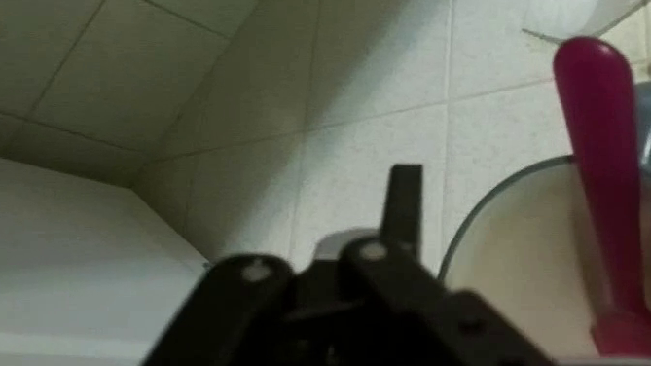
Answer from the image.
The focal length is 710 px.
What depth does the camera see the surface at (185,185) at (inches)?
Approx. 20.6 inches
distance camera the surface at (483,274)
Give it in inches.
Approx. 8.8 inches
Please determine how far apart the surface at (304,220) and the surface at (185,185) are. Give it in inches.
Approx. 5.0 inches
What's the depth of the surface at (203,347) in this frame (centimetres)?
Approx. 10.1 centimetres
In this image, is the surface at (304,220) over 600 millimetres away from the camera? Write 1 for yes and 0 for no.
0
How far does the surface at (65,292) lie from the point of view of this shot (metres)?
Approx. 0.319 metres
